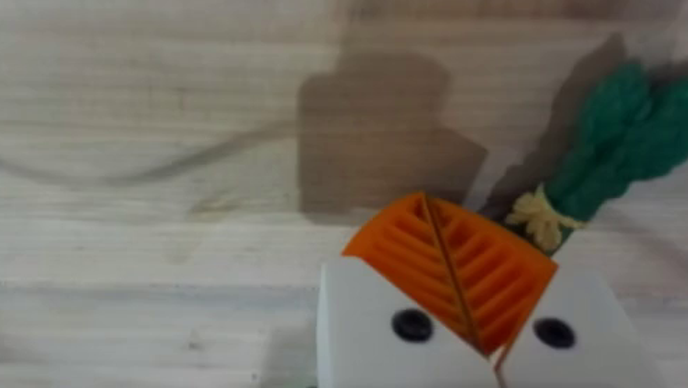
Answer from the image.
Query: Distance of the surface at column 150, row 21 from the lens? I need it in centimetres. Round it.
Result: It's roughly 13 cm from the lens.
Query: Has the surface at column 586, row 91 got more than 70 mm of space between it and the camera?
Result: Yes.
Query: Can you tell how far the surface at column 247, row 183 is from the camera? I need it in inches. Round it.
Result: 7 in or so.
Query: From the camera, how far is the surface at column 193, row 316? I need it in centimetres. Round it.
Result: 23 cm or so.
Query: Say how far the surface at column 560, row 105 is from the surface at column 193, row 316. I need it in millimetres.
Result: Looks like 174 mm.
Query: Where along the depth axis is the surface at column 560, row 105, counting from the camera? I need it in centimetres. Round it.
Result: It's 16 cm away.
